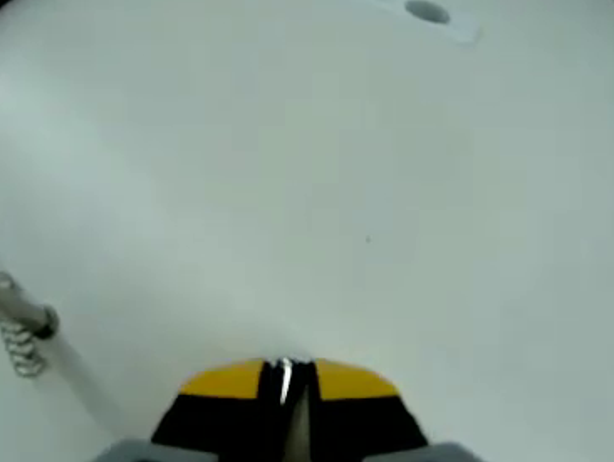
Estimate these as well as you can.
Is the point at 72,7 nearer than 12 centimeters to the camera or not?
No
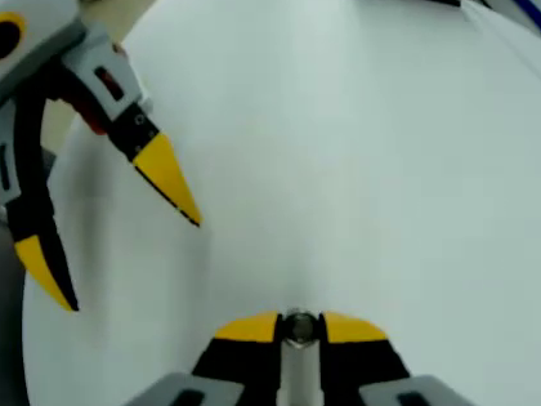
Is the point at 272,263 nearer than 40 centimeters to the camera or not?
Yes
